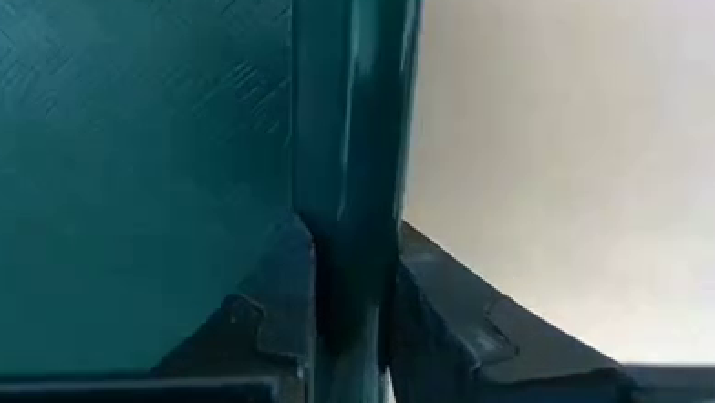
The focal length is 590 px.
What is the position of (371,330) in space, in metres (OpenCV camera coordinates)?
(0.002, 0.020, 0.093)

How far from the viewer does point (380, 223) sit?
0.295 feet

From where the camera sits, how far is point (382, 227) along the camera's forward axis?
3.55 inches

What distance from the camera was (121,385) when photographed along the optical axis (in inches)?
1.33

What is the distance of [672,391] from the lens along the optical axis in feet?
0.127

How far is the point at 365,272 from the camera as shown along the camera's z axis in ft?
0.299

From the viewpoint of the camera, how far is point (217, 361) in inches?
2.30

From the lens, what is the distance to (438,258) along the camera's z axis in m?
0.091

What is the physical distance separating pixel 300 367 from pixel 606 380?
0.091ft

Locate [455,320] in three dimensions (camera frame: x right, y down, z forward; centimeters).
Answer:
(1.1, 1.4, 7.2)

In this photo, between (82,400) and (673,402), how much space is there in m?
0.035

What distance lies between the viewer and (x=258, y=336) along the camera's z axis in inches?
2.52
